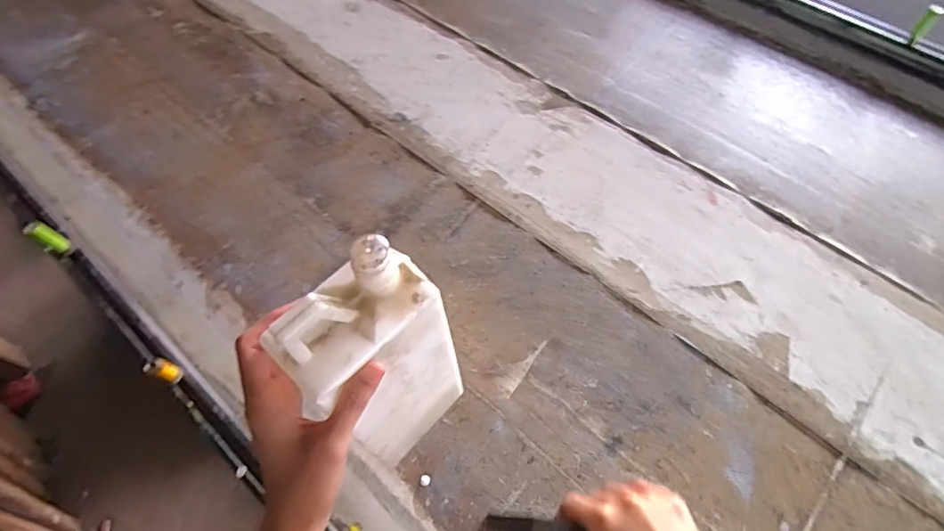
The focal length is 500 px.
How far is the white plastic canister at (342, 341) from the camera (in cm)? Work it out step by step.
Edge pixels: (305, 418), (437, 286)
Real size ~ 12.9 cm
Size in the image = sqrt((437 - 305)**2 + (418 - 286)**2) = 187 px
Distance from the camera = focal length * real size / size in the image = 500 * 12.9 / 187 = 34.5 cm
